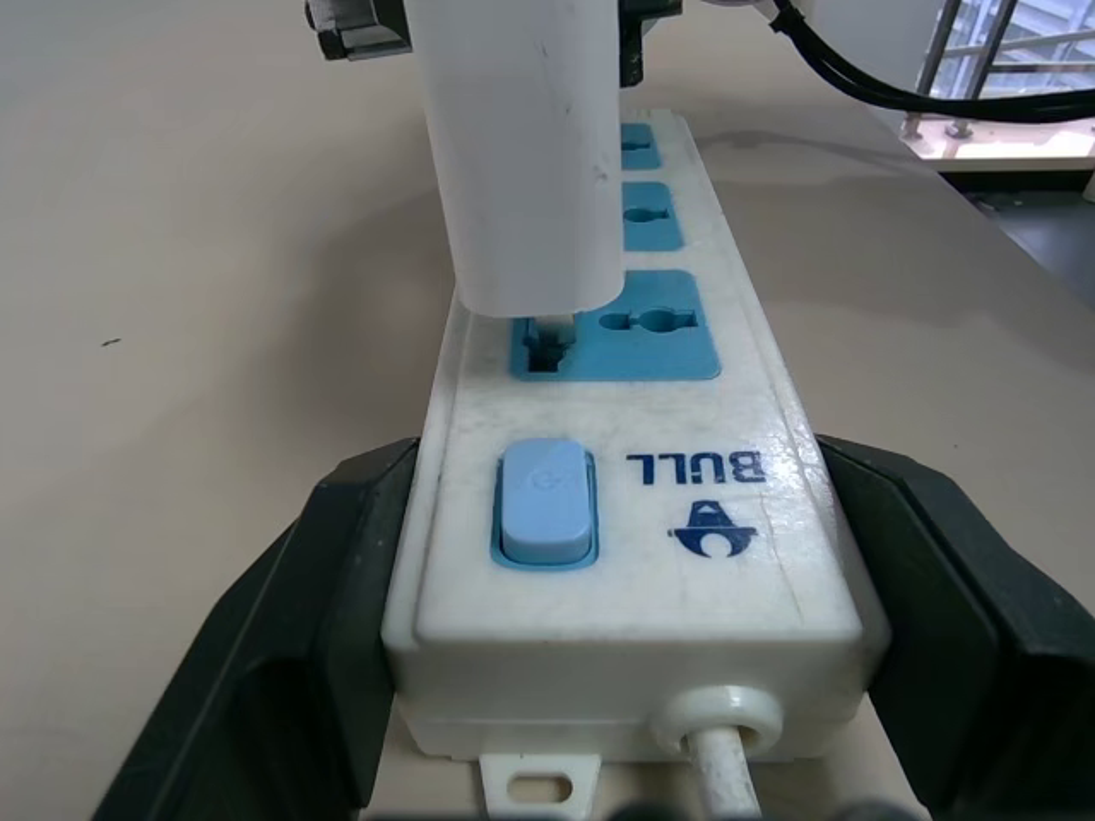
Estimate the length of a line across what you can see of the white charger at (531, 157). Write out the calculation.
True size ≈ 2.2 cm
Endpoints: (433, 159), (619, 156)
Size in the image = sqrt((619 - 433)^2 + (159 - 156)^2) = 186 px
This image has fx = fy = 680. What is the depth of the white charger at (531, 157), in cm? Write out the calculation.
Depth = focal length * true size / size in the image = 680 * 2.2 / 186 = 8.0 cm
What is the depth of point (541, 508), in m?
0.081
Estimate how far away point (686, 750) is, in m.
0.081
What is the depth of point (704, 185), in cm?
15.9
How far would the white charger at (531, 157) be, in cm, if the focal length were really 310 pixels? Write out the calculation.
Depth = focal length * true size / size in the image = 310 * 2.2 / 186 = 3.7 cm
